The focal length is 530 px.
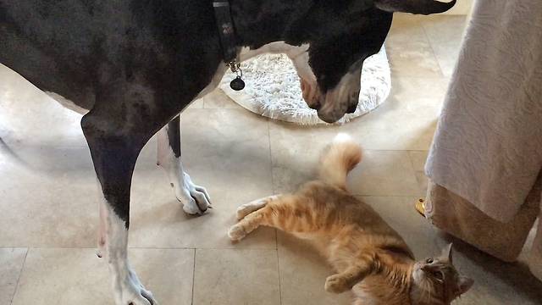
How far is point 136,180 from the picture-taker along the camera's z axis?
1689mm

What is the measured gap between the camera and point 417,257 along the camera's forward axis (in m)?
1.55

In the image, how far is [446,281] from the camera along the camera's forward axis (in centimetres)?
124

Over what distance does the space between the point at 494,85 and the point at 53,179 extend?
1284mm

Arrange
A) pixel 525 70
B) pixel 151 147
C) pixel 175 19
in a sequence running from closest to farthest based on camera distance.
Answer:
pixel 175 19, pixel 525 70, pixel 151 147

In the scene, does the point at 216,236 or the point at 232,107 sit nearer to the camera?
the point at 216,236

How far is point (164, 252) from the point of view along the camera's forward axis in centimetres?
148

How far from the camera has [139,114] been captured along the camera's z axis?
1.05m

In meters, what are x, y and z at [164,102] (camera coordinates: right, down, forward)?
(-0.21, -0.10, 1.06)

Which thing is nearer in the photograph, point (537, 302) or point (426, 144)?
point (537, 302)

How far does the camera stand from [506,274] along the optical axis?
4.96 feet

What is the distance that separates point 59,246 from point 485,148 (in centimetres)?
115

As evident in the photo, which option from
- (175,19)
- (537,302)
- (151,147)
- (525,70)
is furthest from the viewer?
(151,147)

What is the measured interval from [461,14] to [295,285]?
6.28 ft

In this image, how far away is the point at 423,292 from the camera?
49.1 inches

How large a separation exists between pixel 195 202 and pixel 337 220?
1.39 feet

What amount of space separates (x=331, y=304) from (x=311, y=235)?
0.21 metres

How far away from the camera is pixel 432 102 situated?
2.15 meters

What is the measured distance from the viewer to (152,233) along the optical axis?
153cm

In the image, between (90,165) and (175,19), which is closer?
(175,19)

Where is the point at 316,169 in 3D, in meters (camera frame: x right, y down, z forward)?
(0.15, 0.06, 1.79)

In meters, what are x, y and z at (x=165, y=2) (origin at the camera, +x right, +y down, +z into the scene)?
(-0.19, -0.28, 0.98)

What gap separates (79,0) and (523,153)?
1037 millimetres
